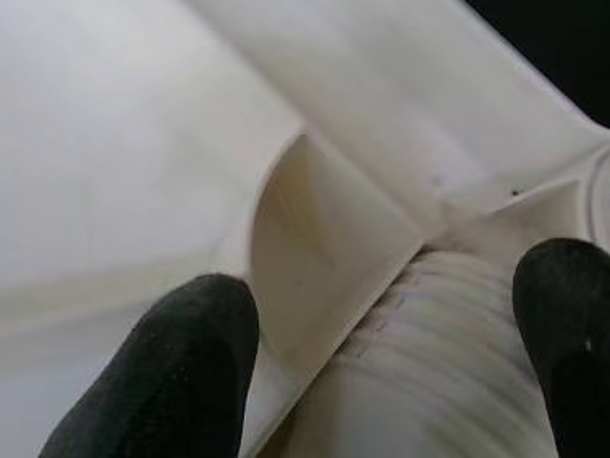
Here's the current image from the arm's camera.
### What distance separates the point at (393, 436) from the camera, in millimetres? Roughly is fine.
About 103mm from the camera.

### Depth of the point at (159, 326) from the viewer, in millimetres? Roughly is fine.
About 83mm from the camera.

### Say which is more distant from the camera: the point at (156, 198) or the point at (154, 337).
Farther: the point at (156, 198)

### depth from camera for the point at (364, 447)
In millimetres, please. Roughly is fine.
The camera is 104mm from the point at (364, 447).

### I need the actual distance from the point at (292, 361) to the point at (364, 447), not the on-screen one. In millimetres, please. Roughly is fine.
It comes to 18mm.

